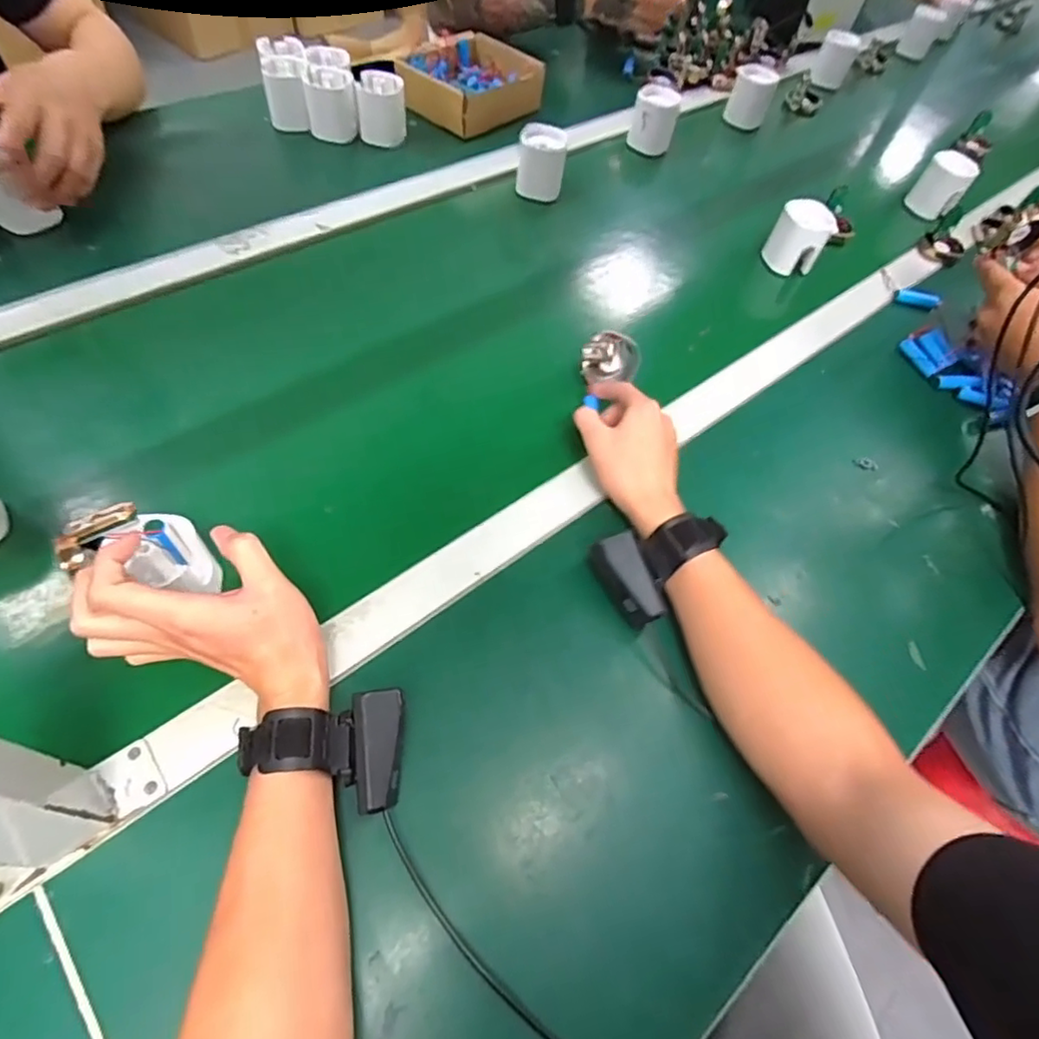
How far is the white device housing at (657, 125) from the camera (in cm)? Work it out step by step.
Edge pixels: (663, 85), (645, 156)
Physical span ≈ 10.6 cm
Span in the image = sqrt((663 - 645)^2 + (156 - 85)^2) = 73 px
Focal length ≈ 600 px
Distance = focal length * physical span / span in the image = 600 * 10.6 / 73 = 87.1 cm
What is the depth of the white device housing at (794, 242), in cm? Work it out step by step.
Edge pixels: (819, 201), (780, 276)
Physical span ≈ 10.5 cm
Span in the image = sqrt((819 - 780)^2 + (276 - 201)^2) = 85 px
Distance = focal length * physical span / span in the image = 600 * 10.5 / 85 = 74.1 cm
